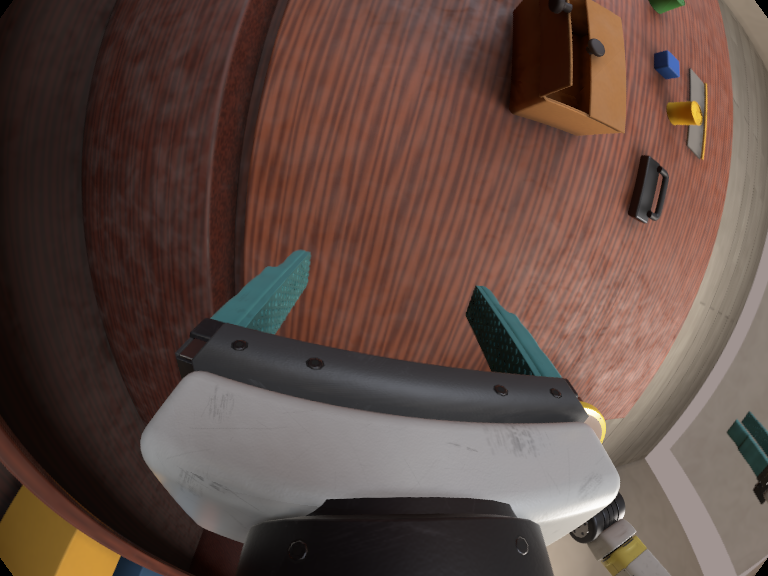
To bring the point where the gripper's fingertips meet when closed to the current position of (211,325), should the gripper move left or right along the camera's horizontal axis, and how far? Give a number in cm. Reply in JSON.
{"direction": "left", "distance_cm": 6.4}

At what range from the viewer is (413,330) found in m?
0.536

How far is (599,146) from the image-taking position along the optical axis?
376 millimetres

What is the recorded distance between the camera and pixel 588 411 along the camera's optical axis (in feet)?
1.603

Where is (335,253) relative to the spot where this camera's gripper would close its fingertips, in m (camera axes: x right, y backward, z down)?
(-0.088, -0.292, -0.057)

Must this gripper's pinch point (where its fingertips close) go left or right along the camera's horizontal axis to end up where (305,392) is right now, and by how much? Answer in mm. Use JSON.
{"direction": "left", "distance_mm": 22}

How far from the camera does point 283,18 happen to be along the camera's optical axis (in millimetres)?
305

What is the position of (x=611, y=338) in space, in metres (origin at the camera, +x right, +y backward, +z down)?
(0.574, -0.545, 0.127)

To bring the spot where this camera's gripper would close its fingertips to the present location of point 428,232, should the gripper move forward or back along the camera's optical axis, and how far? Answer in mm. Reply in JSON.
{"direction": "forward", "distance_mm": 274}

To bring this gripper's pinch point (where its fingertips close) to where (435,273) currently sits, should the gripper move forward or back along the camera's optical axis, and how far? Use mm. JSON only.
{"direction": "forward", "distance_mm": 303}

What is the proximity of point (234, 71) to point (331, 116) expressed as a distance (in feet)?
0.599

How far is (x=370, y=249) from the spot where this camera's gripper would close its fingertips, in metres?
0.296

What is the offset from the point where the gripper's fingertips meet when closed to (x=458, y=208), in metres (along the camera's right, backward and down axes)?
(0.117, -0.256, -0.129)

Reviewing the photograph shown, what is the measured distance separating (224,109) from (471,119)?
0.390 metres

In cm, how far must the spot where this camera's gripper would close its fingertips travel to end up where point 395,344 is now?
38.2

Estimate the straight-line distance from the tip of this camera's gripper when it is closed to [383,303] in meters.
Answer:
0.330

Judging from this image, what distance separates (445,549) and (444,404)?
3.9 centimetres

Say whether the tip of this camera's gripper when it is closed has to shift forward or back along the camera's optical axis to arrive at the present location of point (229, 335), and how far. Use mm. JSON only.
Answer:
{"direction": "back", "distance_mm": 118}

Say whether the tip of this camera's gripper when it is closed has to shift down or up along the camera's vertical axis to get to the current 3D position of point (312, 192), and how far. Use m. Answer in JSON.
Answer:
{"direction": "up", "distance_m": 0.154}

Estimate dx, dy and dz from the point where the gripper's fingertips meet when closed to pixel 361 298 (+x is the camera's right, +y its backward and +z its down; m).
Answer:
(-0.046, -0.325, 0.021)
